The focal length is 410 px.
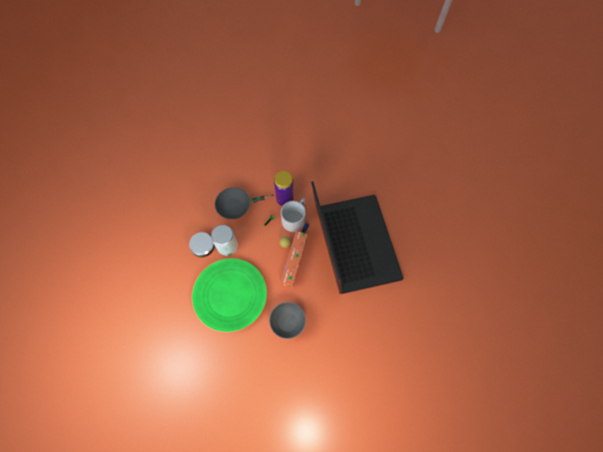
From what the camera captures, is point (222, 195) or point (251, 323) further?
point (222, 195)

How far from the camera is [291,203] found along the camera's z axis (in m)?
1.412

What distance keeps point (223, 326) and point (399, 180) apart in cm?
81.9

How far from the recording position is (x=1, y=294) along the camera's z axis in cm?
134.8

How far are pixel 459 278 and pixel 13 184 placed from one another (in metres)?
1.648

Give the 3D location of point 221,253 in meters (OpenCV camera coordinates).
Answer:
(-0.278, 0.096, 1.400)

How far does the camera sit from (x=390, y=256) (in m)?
1.393

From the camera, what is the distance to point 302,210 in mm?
1424

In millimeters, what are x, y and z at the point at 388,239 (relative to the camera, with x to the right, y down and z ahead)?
(301, 48, 1416)

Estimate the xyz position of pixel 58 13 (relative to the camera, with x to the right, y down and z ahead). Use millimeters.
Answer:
(-1106, -968, 1839)

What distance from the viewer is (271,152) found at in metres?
1.563

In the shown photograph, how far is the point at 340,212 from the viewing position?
4.771 ft

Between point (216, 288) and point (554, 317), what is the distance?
110.3 centimetres

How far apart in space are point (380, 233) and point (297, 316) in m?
0.407

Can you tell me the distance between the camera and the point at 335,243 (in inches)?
55.48

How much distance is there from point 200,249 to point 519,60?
1.527 meters

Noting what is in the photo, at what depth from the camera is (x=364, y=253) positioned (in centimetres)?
139.6

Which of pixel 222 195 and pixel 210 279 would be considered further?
pixel 222 195

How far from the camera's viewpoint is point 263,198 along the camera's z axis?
1.473 m

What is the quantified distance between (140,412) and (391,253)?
36.99 inches
